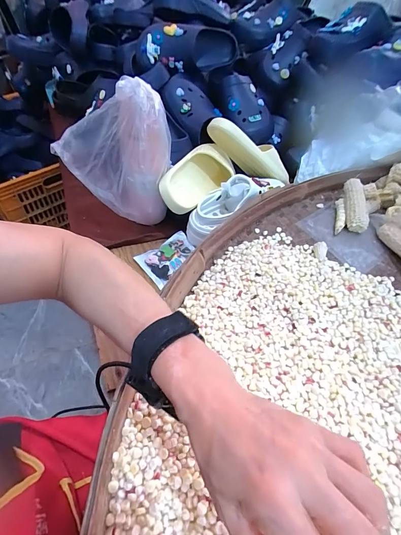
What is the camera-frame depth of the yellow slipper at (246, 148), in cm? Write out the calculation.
Edge pixels: (206, 129), (289, 178)
Real size parallel to the image plane ≈ 21.0 cm
Size in pixels = √((289 − 206)² + (178 − 129)²) = 96 px
Focal length ≈ 290 px
Depth = focal length × real size ÷ size in pixels = 290 × 21.0 ÷ 96 = 63.4 cm
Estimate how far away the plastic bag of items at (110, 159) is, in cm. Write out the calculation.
Edge pixels: (69, 126), (162, 220)
Real size parallel to the image plane ≈ 22.8 cm
Size in pixels = √((162 − 69)² + (220 − 126)²) = 132 px
Depth = focal length × real size ÷ size in pixels = 290 × 22.8 ÷ 132 = 50.1 cm
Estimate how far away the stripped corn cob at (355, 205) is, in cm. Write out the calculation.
Edge pixels: (354, 178), (358, 233)
Real size parallel to the image plane ≈ 11.0 cm
Size in pixels = √((358 − 354)² + (233 − 178)²) = 55 px
Depth = focal length × real size ÷ size in pixels = 290 × 11.0 ÷ 55 = 58.0 cm
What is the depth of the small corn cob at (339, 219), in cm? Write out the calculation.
Edge pixels: (339, 198), (339, 233)
Real size parallel to the image plane ≈ 7.1 cm
Size in pixels = 233 − 198 = 35 px
Depth = focal length × real size ÷ size in pixels = 290 × 7.1 ÷ 35 = 58.8 cm
